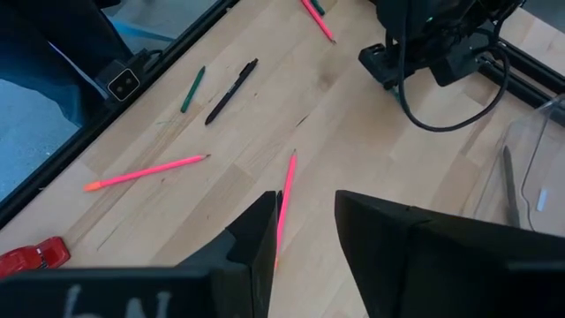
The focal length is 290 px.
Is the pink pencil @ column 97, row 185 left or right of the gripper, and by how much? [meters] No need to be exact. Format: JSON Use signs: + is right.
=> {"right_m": -0.28}
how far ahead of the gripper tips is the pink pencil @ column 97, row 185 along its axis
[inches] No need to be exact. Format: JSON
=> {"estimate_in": 11}
